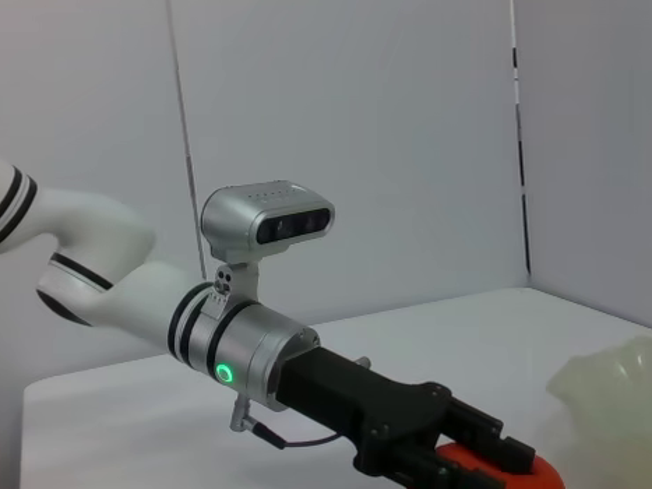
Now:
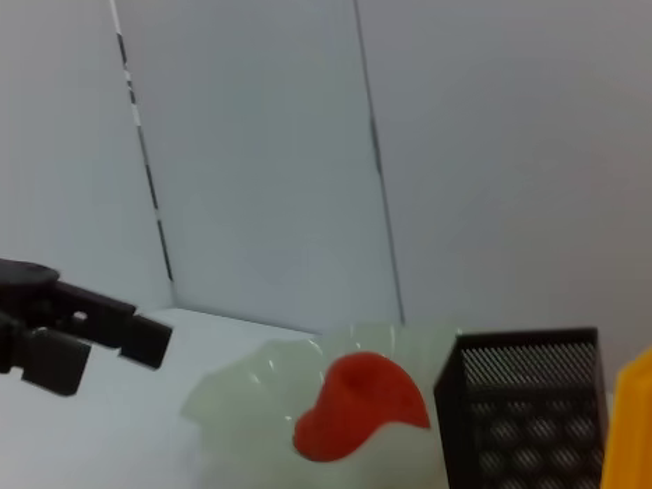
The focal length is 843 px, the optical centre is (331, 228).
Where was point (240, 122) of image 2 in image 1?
[628, 109]
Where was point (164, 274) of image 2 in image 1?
[521, 254]
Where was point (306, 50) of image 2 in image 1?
out of view
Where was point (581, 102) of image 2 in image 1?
out of view
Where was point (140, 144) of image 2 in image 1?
[515, 125]
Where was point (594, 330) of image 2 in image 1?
out of view
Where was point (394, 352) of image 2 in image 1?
out of view
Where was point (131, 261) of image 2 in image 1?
[492, 238]
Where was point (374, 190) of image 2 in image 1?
out of view
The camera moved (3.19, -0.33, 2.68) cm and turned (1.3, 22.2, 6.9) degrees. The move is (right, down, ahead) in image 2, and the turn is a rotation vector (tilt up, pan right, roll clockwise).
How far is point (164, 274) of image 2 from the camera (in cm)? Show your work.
Same point in image 1: (521, 254)
Lens distortion: small
Without the rotation = (521, 254) rotated by (-1.3, -22.2, -6.9) degrees = (194, 270)
Parallax in x = 194 - 164 = 30 px
Pixels from centre = 194 - 331 = -137 px
Depth = (focal length * move right - pixels from centre * move ahead) / parallax = (843 * 3.19 - (-137) * 2.68) / 30 = (2689.17 - (-367.16)) / 30 = 3056.33 / 30 = 101.9 cm
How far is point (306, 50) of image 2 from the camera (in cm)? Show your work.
Same point in image 1: out of view, so can't triangulate
Estimated depth ~ 74.2 cm
